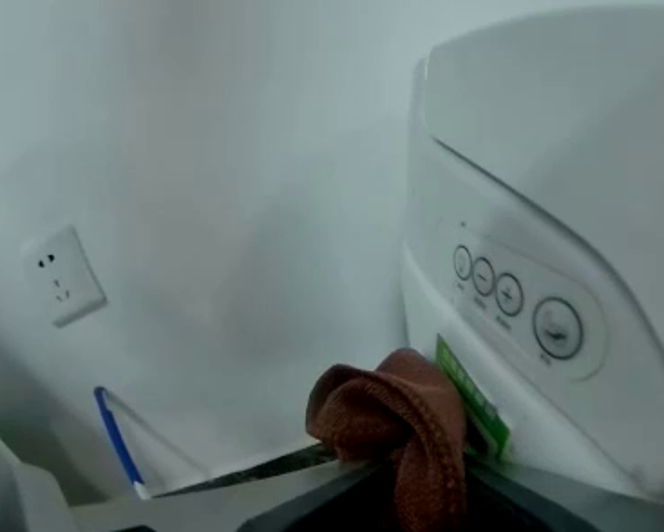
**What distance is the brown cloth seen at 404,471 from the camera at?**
About 0.076 metres

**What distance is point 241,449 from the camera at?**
About 0.389 metres

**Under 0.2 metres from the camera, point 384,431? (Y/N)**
Y

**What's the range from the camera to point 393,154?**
About 0.281 metres

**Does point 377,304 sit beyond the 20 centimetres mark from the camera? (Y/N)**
Y

